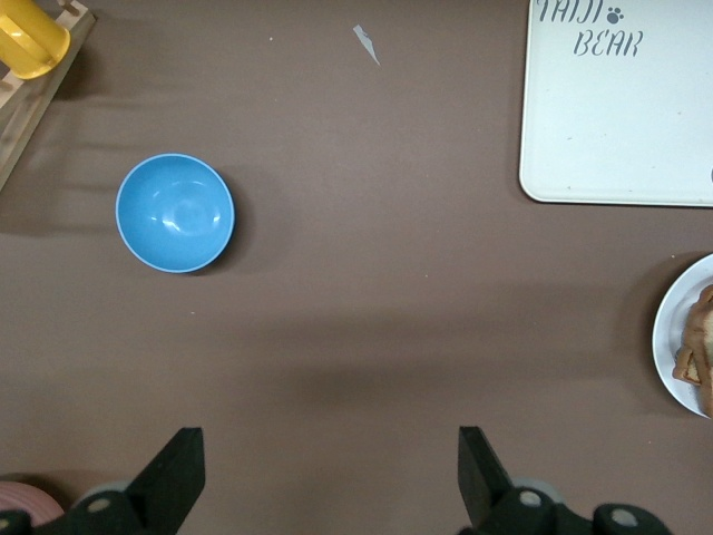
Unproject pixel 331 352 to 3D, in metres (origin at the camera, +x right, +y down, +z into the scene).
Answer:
(-0.037, 0.104, 0.558)

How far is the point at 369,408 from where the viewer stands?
0.57 m

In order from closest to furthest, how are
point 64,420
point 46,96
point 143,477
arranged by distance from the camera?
point 143,477
point 46,96
point 64,420

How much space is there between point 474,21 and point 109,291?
0.56 m

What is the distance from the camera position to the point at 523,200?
0.54 metres

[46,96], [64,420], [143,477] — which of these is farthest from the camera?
[64,420]

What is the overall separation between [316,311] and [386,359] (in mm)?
109

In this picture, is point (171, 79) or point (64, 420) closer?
point (171, 79)

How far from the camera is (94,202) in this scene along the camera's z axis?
53.7 cm

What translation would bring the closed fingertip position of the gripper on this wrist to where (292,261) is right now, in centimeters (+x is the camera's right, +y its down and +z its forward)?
(-7.5, -7.6, 38.2)

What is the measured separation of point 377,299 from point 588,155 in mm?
320

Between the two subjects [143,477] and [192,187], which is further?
[192,187]

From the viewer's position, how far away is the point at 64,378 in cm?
56.0

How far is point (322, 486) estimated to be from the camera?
1.891ft

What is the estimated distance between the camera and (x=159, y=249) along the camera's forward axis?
20.49 inches

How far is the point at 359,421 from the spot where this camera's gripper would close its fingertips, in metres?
0.42

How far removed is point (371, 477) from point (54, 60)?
620 mm

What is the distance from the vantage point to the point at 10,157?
1.692 feet

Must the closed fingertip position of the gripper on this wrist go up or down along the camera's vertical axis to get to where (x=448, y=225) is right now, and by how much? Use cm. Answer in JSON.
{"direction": "up", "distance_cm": 12.1}

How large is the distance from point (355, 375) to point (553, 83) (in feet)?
1.45

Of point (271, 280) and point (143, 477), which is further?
point (271, 280)

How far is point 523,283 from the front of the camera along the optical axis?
1.808 feet

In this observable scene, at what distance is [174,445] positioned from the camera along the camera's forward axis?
134 millimetres

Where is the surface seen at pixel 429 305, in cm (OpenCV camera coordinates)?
(8.9, 4.3, 55.3)

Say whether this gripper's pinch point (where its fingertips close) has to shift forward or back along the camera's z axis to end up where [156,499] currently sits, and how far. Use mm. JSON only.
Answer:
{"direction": "back", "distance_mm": 48}

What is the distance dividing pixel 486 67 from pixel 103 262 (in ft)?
1.76

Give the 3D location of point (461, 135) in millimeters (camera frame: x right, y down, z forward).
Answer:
(126, -169, 532)
